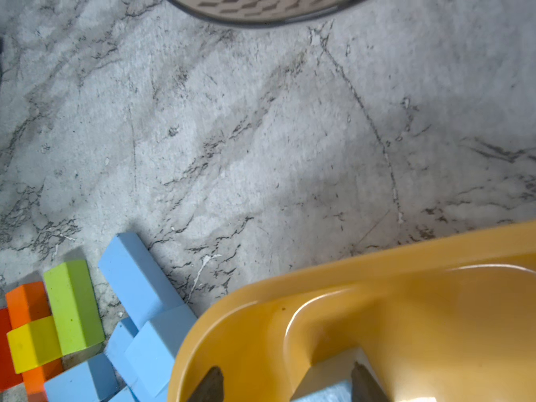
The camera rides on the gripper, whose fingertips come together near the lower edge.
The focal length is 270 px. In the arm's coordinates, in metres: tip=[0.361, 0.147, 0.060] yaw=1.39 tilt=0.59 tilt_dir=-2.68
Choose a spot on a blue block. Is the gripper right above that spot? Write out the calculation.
Blue block: pixel (139, 283)
Spot straight below the gripper: (319, 342)
Offset right in the picture ≈ -0.113 m
Offset up in the picture ≈ 0.020 m
Picture right, in the arm's axes = (cos(yaw), sin(yaw)) = (cos(1.39), sin(1.39)) = (0.180, 0.984)
Picture up, in the arm's axes = (-sin(yaw), cos(yaw)) = (-0.984, 0.180)
Move = offset right · picture right + offset up · picture up = -0.113 · (0.180, 0.984) + 0.020 · (-0.984, 0.180) = (-0.040, -0.108) m
Goal = tip + move = (0.361, 0.147) + (-0.040, -0.108) = (0.321, 0.039) m
Distance to move = √((-0.040)² + (-0.108)²) = 0.115 m
Lined up (within 0.02 m)? 0.115 ≥ 0.02, so no
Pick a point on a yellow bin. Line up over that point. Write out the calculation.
Yellow bin: pixel (513, 327)
Spot straight below the gripper: (319, 342)
Offset right in the picture ≈ 0.077 m
Offset up in the picture ≈ 0.016 m
Picture right, in the arm's axes = (cos(yaw), sin(yaw)) = (cos(1.39), sin(1.39)) = (0.180, 0.984)
Picture up, in the arm's axes = (-sin(yaw), cos(yaw)) = (-0.984, 0.180)
Move = offset right · picture right + offset up · picture up = 0.077 · (0.180, 0.984) + 0.016 · (-0.984, 0.180) = (-0.002, 0.079) m
Goal = tip + move = (0.361, 0.147) + (-0.002, 0.079) = (0.359, 0.226) m
Distance to move = √((-0.002)² + 0.079²) = 0.079 m
Lined up to begin with (within 0.02 m)? 0.079 ≥ 0.02, so no
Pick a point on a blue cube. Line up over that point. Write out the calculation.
Blue cube: pixel (152, 349)
Spot straight below the gripper: (319, 342)
Offset right in the picture ≈ -0.089 m
Offset up in the picture ≈ -0.010 m
Picture right, in the arm's axes = (cos(yaw), sin(yaw)) = (cos(1.39), sin(1.39)) = (0.180, 0.984)
Picture up, in the arm's axes = (-sin(yaw), cos(yaw)) = (-0.984, 0.180)
Move = offset right · picture right + offset up · picture up = -0.089 · (0.180, 0.984) + (-0.010) · (-0.984, 0.180) = (-0.006, -0.089) m
Goal = tip + move = (0.361, 0.147) + (-0.006, -0.089) = (0.355, 0.058) m
Distance to move = √((-0.006)² + (-0.089)²) = 0.089 m
Lined up to begin with (within 0.02 m)? 0.089 ≥ 0.02, so no
